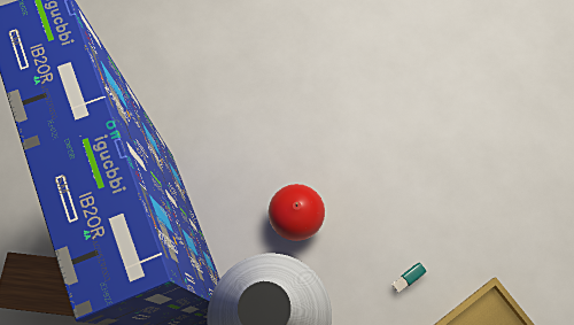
Of the bottle at (269,317) and the plug at (409,277), the one sitting further away is the plug.
The distance from the camera to point (188,263) comes out to 38.8 cm.
Between point (241,273) and point (413,226), the nearer to the camera turns out to be point (241,273).
From where the picture was taken, point (307,241) is about 61.6 cm away.
